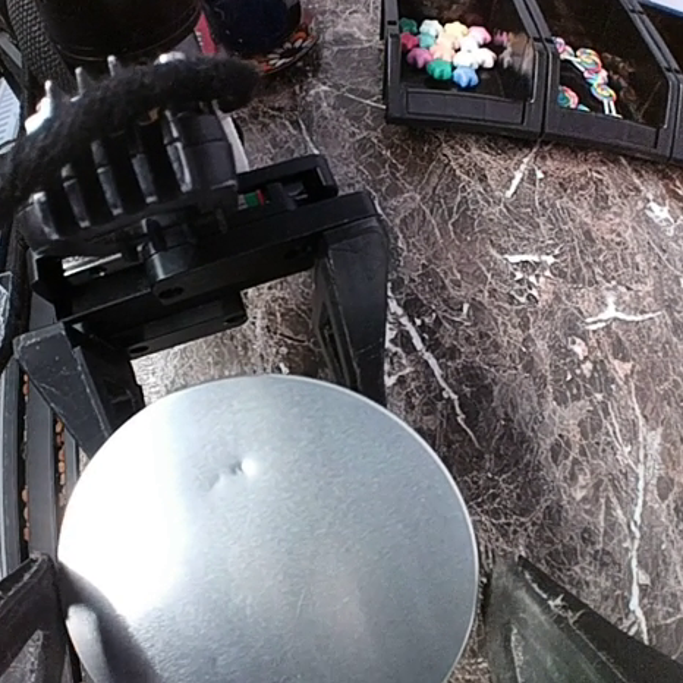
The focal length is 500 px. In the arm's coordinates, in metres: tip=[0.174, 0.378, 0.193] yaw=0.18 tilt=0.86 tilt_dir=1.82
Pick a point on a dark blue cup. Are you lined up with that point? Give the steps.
Dark blue cup: at (252, 18)
Going straight down, the gripper lands at: (275, 589)
Offset right in the image ≈ -0.029 m
Offset up in the image ≈ 0.403 m
Image right, in the arm's axes = (cos(yaw), sin(yaw)) = (cos(0.18), sin(0.18)) = (0.984, 0.179)
Image up, in the arm's axes = (-sin(yaw), cos(yaw)) = (-0.179, 0.984)
Move = offset right * image right + offset up * image up = -0.029 * (0.984, 0.179) + 0.403 * (-0.179, 0.984) = (-0.101, 0.391) m
New position = tip + move = (0.174, 0.378) + (-0.101, 0.391) = (0.073, 0.769) m
Length of the move = sqrt((-0.101)^2 + 0.391^2) = 0.404 m
Lined up (within 0.02 m)? 0.404 >= 0.02, so no
